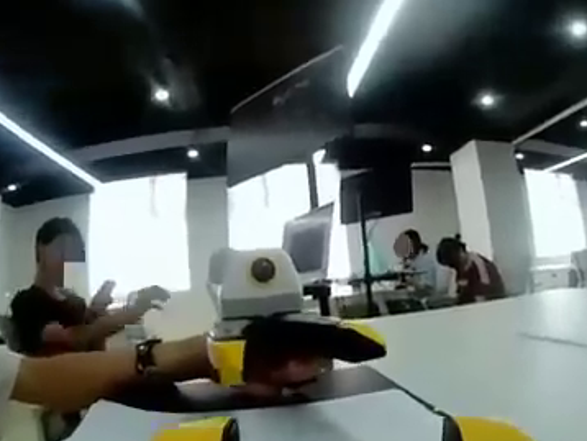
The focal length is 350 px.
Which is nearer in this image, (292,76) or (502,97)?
(292,76)

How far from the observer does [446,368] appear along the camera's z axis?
1.126 feet

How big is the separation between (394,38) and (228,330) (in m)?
3.08

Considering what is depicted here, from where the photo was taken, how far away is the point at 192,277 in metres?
4.64

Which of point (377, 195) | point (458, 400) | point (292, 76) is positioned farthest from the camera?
point (377, 195)

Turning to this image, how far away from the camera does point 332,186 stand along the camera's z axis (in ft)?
16.52

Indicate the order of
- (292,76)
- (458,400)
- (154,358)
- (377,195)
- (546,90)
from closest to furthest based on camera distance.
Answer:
(458,400)
(154,358)
(292,76)
(377,195)
(546,90)

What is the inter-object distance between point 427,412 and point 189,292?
463.5cm

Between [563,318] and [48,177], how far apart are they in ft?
18.27

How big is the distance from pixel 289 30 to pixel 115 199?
3632mm

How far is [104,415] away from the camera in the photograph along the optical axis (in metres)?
0.23

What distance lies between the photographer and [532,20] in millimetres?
2089

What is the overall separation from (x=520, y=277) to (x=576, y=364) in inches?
173.03

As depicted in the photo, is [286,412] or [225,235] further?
[225,235]

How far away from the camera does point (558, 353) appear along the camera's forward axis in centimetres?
29.4

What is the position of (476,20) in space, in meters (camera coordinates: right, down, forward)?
(1.456, -1.767, 2.286)

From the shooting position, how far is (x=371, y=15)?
2394mm

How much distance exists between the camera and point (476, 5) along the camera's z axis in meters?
2.12

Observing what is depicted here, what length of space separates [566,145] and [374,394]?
5689mm

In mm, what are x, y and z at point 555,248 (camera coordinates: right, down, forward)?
(4035, 331, 4257)

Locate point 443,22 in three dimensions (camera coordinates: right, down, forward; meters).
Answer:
(1.185, -1.731, 2.387)

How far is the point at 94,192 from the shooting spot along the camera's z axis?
15.652 ft

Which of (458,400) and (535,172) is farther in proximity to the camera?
(535,172)
